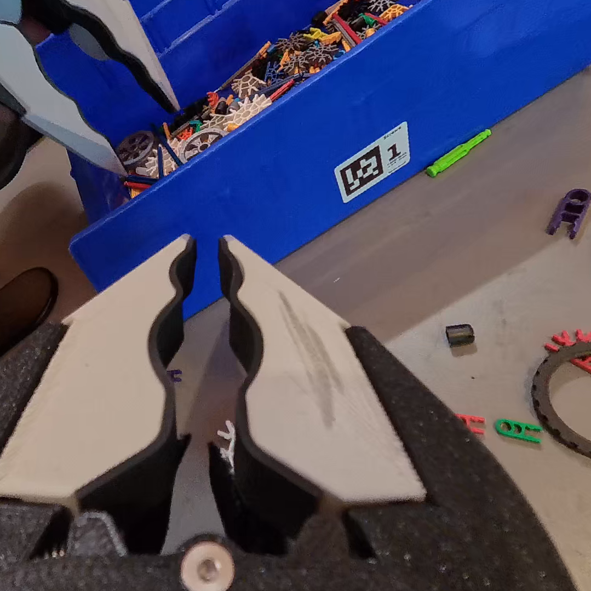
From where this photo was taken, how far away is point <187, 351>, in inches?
9.8in.
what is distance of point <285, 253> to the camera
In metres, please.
0.256m.
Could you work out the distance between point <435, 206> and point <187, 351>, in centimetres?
15.7cm.
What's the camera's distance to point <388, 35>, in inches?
6.8in.
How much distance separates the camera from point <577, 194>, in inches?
9.1in.
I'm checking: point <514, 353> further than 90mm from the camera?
Yes.
